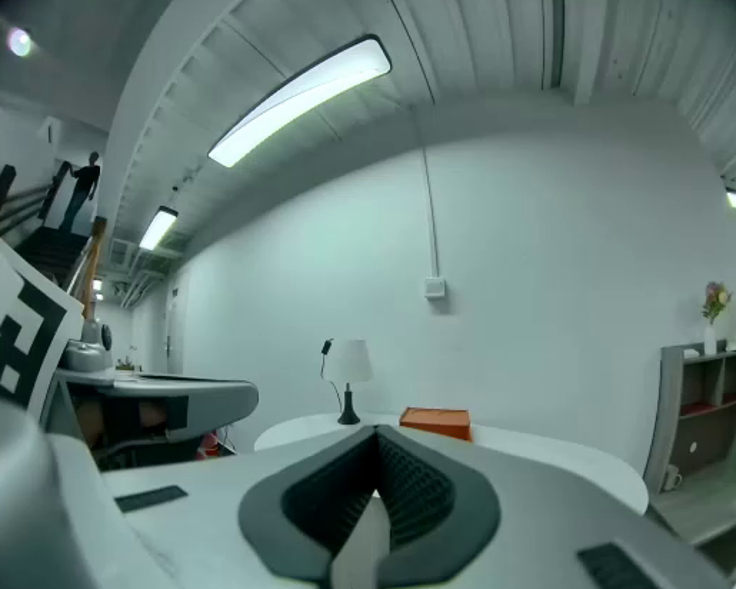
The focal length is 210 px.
Check whether the distance from the camera to pixel column 488, row 320 is below 40 centimeters. Return a boolean.
False
box visible? Return a boolean.
True
How far is pixel column 495, row 382 from where the picture was taken?
75 centimeters
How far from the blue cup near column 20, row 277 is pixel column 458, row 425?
Not in frame
